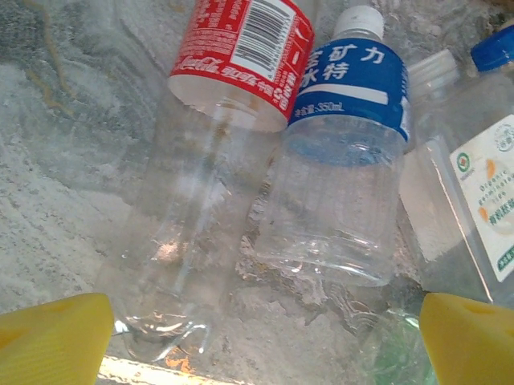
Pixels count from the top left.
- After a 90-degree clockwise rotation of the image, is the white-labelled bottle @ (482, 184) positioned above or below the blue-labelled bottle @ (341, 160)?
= below
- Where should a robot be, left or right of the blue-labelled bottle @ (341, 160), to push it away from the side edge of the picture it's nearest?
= right
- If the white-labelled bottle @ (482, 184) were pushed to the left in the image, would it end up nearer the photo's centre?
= yes
